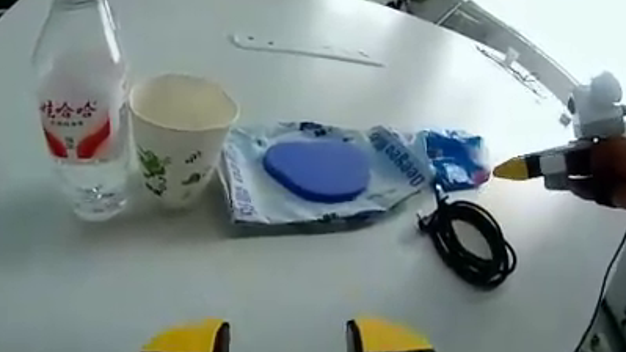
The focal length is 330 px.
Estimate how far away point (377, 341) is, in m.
0.097
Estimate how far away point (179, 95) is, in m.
0.225
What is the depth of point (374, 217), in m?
0.293
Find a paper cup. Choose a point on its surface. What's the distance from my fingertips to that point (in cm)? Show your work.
Where the fingertips would meet: at (282, 306), depth: about 12.4 cm
Paper cup: at (182, 113), depth: about 22.7 cm
Ahead = object depth - fingertip depth = 22.7 - 12.4 = 10.3 cm
Right of the fingertips: about -7.4 cm
Down from the fingertips: about -9.7 cm
Total distance = sqrt(ahead^2 + right^2 + down^2) = sqrt(10.3^2 + (-7.4)^2 + (-9.7)^2) = 16.0 cm
